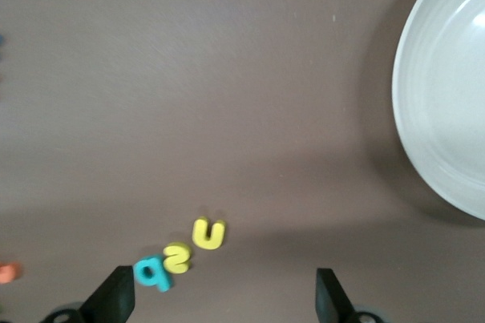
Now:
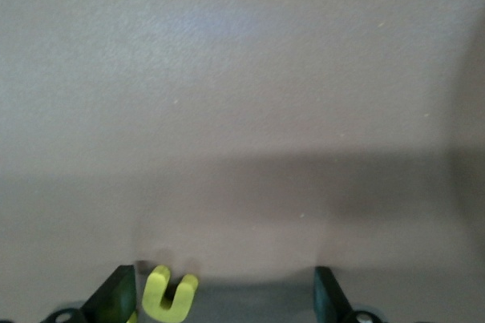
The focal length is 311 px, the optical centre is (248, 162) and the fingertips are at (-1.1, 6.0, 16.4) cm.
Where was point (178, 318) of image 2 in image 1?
[216, 244]
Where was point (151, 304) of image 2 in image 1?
[198, 238]
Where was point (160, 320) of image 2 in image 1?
[205, 247]
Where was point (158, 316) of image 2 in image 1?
[203, 245]
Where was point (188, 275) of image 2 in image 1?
[219, 219]
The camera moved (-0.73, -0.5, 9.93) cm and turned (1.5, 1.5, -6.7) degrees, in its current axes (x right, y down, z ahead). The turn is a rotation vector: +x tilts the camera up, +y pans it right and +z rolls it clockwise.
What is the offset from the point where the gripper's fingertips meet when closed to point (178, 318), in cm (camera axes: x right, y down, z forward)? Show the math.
Same point in image 1: (216, 244)
Lens distortion: small
Without the rotation = (216, 244) rotated by (-1.5, -1.5, 6.7) degrees = (198, 248)
Parallax in y = 248 - 318 = -70 px
Pixels from centre = 248 - 162 = 86 px
Depth = (focal length · move down - pixels from centre · move ahead) / parallax = (311 · (-0.5) - 86 · 9.93) / (-70) = (-155.5 - 853.98) / (-70) = -1009.48 / (-70) = 14.4 cm
Right of the camera = (x - centre x) · depth / focal length = (178 - 248) · 14.4 / 311 = -3.2 cm
Down from the camera = (y - centre y) · depth / focal length = (318 - 162) · 14.4 / 311 = 7.2 cm
From the fingertips = (right, down, depth) - fingertips = (-3.2, 7.2, 14.4) - (-1.1, 6.0, 16.4) = (-2.1, 1.2, -2.0) cm
Would the fingertips close on that exact spot? maybe
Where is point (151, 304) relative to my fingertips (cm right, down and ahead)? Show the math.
Same point in image 1: (198, 238)
Lens distortion: small
Without the rotation = (198, 238) rotated by (-1.5, -1.5, 6.7) degrees = (180, 240)
Parallax in y = 240 - 304 = -64 px
Pixels from centre = 240 - 162 = 78 px
Depth = (focal length · move down - pixels from centre · move ahead) / parallax = (311 · (-0.5) - 78 · 9.93) / (-64) = (-155.5 - 774.54) / (-64) = -930.04 / (-64) = 14.5 cm
Right of the camera = (x - centre x) · depth / focal length = (151 - 248) · 14.5 / 311 = -4.5 cm
Down from the camera = (y - centre y) · depth / focal length = (304 - 162) · 14.5 / 311 = 6.6 cm
From the fingertips = (right, down, depth) - fingertips = (-4.5, 6.6, 14.5) - (-1.1, 6.0, 16.4) = (-3.4, 0.6, -1.9) cm
Would the fingertips close on that exact spot? maybe
